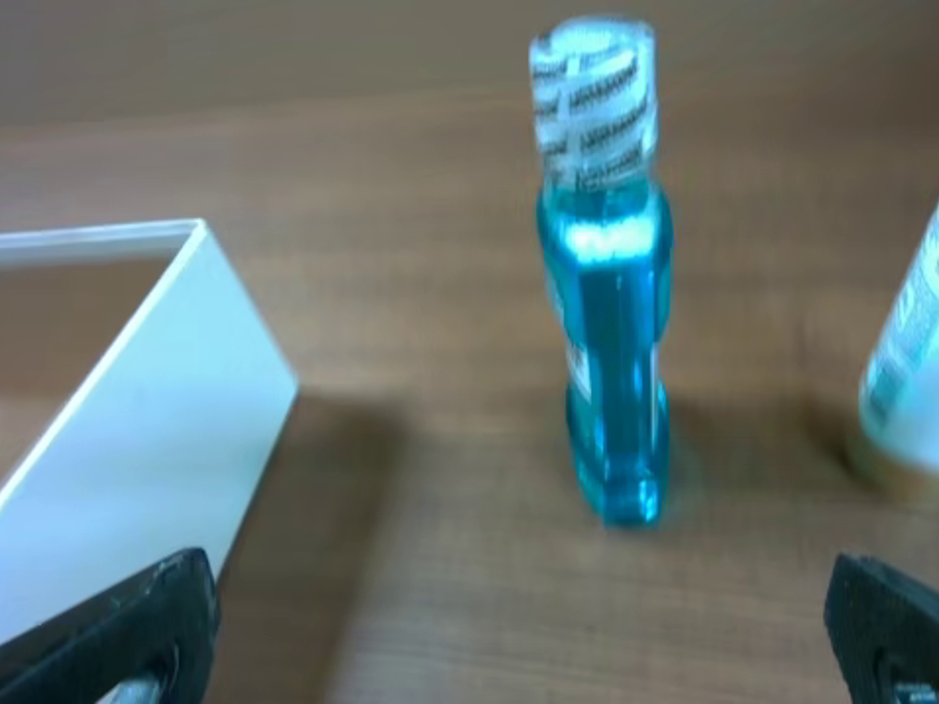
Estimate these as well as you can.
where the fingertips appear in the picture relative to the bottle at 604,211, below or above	below
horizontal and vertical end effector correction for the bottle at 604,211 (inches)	right: 0.6; up: 1.4
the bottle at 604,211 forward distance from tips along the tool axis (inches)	3.6
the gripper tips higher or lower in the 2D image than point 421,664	higher
